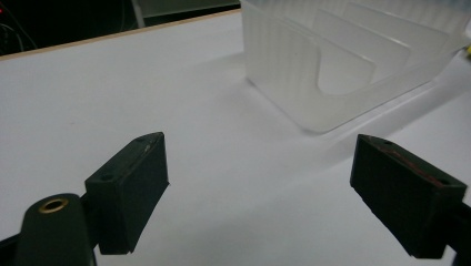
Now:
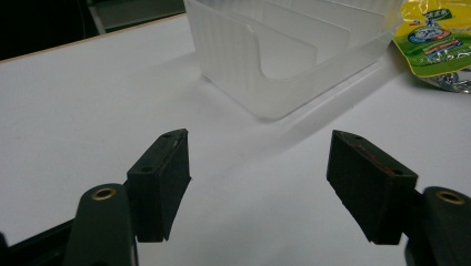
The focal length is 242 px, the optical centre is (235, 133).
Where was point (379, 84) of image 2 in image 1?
[432, 106]
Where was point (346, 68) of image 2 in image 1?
[399, 86]
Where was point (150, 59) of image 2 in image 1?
[195, 56]
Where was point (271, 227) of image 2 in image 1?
[313, 246]
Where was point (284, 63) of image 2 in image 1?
[335, 76]
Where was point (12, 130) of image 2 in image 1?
[67, 114]
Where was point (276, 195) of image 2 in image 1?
[318, 213]
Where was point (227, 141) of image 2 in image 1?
[270, 149]
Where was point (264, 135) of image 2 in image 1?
[308, 148]
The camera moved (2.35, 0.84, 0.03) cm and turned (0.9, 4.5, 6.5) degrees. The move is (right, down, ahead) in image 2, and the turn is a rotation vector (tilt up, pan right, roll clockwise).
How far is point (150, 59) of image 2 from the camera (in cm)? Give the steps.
In image 1: (195, 56)
Lens distortion: small
With the camera's turn undone = (195, 56) rotated by (-0.9, -4.5, -6.5) degrees = (167, 65)
Disparity in x = 167 - 150 = 17 px
Pixels from centre = 167 - 235 = -68 px
Depth = (focal length * move right - pixels from centre * move ahead) / disparity = (242 * 2.35 - (-68) * 0.03) / 17 = (568.7 - (-2.04)) / 17 = 570.74 / 17 = 33.6 cm
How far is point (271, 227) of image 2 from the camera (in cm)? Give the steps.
In image 1: (313, 246)
Lens distortion: small
With the camera's turn undone = (313, 246) rotated by (-0.9, -4.5, -6.5) degrees = (305, 240)
Disparity in x = 305 - 271 = 34 px
Pixels from centre = 305 - 235 = 70 px
Depth = (focal length * move right - pixels from centre * move ahead) / disparity = (242 * 2.35 - 70 * 0.03) / 34 = (568.7 - 2.1) / 34 = 566.6 / 34 = 16.7 cm
